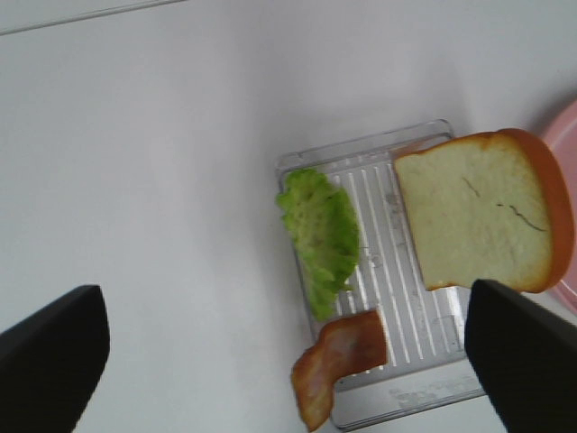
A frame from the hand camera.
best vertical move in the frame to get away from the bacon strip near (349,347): up
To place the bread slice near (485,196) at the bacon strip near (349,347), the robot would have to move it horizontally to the left in the image.
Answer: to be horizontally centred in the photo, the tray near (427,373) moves left.
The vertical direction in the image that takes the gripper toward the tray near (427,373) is down.
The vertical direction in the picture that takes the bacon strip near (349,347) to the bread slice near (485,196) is up.
